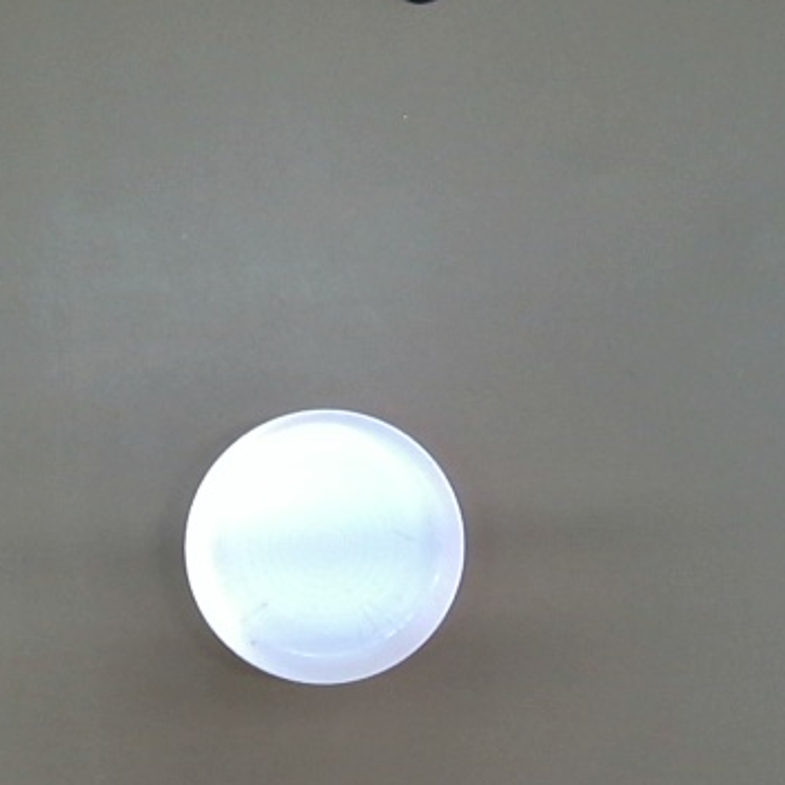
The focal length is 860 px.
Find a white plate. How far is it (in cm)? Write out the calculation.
Position in the image: (324, 535)
Endpoints: (185, 547), (462, 547)
Size in pixels = 462 − 185 = 277 px
True size ≈ 18.5 cm
Depth = focal length × true size ÷ size in pixels = 860 × 18.5 ÷ 277 = 57.4 cm
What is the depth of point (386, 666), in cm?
58.4
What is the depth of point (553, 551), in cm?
58.7
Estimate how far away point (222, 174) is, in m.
0.553
